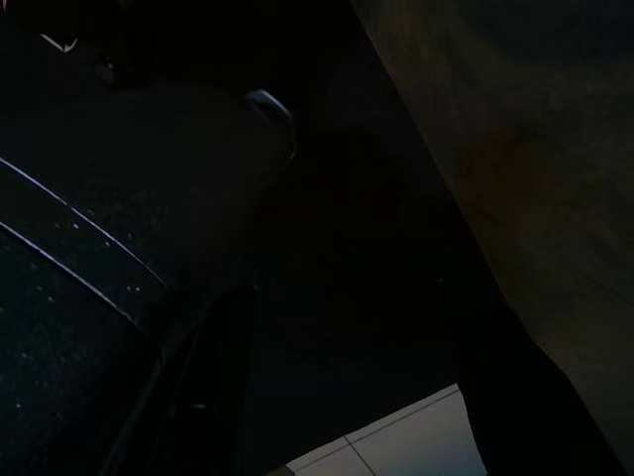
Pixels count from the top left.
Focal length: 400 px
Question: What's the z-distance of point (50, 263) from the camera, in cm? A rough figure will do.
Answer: roughly 8 centimetres

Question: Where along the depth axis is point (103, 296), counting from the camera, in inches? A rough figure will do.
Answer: roughly 3 inches

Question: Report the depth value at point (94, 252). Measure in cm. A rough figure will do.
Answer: roughly 9 centimetres

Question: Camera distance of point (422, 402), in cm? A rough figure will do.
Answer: roughly 74 centimetres

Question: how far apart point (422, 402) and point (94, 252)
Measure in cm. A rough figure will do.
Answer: roughly 76 centimetres

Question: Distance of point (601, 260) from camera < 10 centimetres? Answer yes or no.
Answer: no

